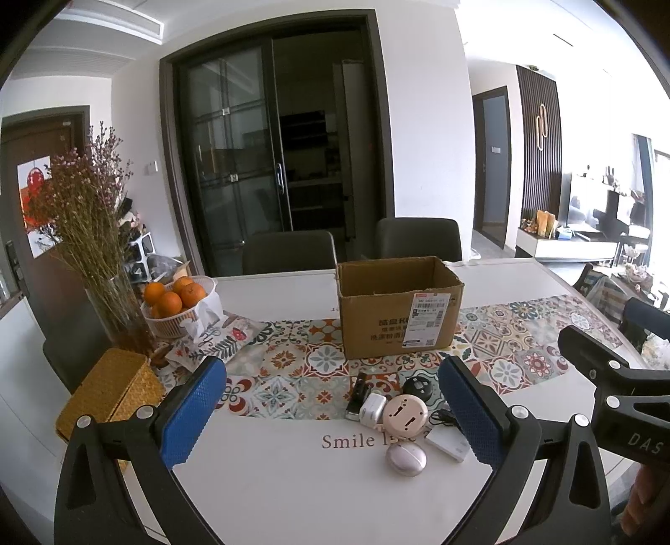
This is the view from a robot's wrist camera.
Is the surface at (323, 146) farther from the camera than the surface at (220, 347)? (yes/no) yes
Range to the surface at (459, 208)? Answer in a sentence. The depth of the surface at (459, 208) is 1.59 m.
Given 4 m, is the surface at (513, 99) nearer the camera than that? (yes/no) yes
